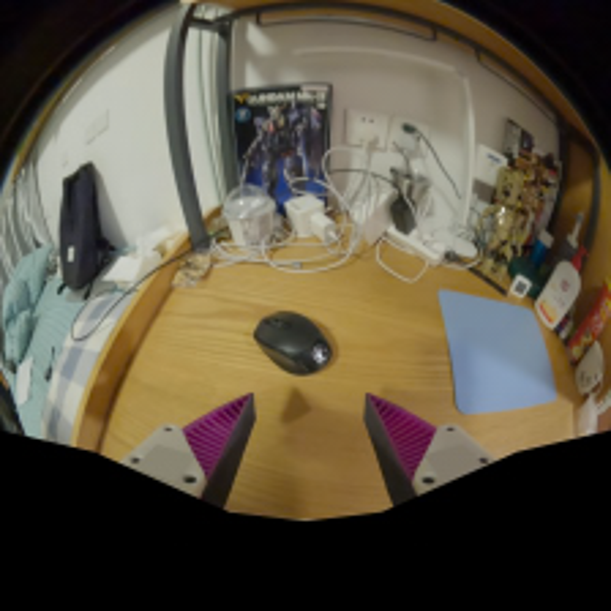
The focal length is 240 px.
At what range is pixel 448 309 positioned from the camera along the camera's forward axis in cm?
32.8

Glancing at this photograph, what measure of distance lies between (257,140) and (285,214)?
0.174 metres

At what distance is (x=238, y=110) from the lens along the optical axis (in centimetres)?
32.5

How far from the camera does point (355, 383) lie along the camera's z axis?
10.19 inches

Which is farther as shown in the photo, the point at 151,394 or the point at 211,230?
the point at 211,230

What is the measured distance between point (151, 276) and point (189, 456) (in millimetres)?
337

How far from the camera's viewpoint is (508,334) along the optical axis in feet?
0.949

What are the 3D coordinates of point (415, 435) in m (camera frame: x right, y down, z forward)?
(0.053, 0.063, 0.094)

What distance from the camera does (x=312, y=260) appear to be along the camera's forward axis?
403mm

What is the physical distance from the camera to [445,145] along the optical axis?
362mm

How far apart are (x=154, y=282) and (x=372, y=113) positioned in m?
0.523

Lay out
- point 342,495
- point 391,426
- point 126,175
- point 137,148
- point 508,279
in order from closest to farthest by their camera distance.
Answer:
1. point 391,426
2. point 342,495
3. point 508,279
4. point 137,148
5. point 126,175

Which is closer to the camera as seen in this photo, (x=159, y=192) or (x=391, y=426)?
(x=391, y=426)

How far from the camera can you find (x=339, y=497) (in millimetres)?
171

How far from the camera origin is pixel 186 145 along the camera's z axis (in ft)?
0.898

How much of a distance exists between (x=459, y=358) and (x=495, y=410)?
0.097m

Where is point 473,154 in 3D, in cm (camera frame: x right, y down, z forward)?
(32.2, -29.0, 29.5)

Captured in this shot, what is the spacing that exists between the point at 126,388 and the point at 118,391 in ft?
0.059

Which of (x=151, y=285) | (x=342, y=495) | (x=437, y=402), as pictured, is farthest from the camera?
(x=151, y=285)

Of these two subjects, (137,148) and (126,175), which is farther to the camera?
(126,175)

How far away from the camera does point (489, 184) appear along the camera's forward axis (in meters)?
0.352

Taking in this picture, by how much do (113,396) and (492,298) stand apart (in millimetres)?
648

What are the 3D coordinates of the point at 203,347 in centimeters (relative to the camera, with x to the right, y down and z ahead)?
(-13.6, 5.7, 29.1)
